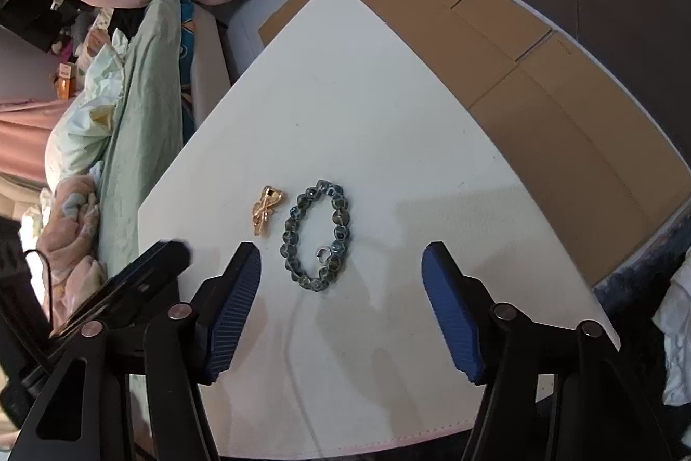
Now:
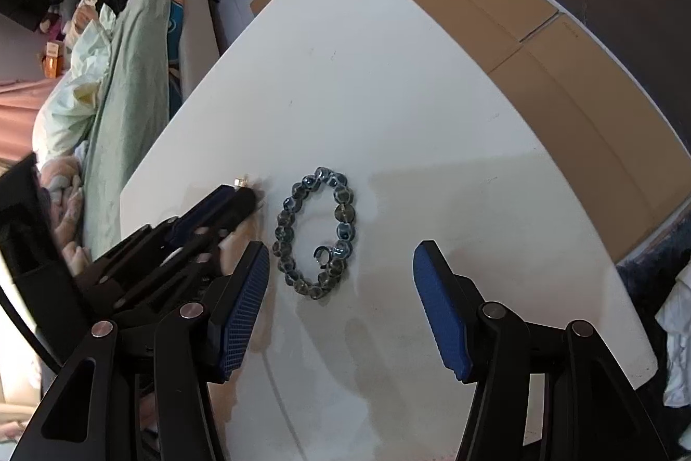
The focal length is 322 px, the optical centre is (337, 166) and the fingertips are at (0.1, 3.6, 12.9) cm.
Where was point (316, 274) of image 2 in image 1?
[317, 270]
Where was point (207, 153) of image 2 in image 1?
[221, 174]
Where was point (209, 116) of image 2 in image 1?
[222, 140]
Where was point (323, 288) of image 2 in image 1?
[323, 281]
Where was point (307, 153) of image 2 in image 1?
[309, 166]
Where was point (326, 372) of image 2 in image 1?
[329, 358]
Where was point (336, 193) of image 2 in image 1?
[333, 201]
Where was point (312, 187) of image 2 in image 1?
[314, 197]
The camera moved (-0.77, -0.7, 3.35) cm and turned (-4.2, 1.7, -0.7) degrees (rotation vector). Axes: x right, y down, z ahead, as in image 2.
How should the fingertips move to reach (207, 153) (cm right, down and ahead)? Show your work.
Same point in image 1: (221, 174)
Lens distortion: small
Without the rotation = (221, 174) rotated by (4.2, -1.7, 0.7) degrees = (210, 149)
Parallax in y = 149 − 153 = -4 px, too small to triangulate
Depth ≈ 27.2 cm
Right of the camera ≈ -11.7 cm
Down from the camera ≈ -1.2 cm
From the fingertips = (right, down, depth) − fingertips = (-11.7, -1.2, 27.2) − (0.1, 3.6, 12.9) = (-11.8, -4.8, 14.3) cm
Between the fingers? no
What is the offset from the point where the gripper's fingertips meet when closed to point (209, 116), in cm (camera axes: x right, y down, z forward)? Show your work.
Same point in image 1: (222, 140)
Lens distortion: small
Without the rotation = (222, 140) rotated by (4.2, -1.7, 0.7) degrees = (211, 114)
Parallax in x = 211 − 209 = 2 px, too small to triangulate
Depth ≈ 28.6 cm
Right of the camera ≈ -12.2 cm
Down from the camera ≈ -4.8 cm
From the fingertips = (right, down, depth) − fingertips = (-12.2, -4.8, 28.6) − (0.1, 3.6, 12.9) = (-12.3, -8.4, 15.7) cm
Between the fingers? no
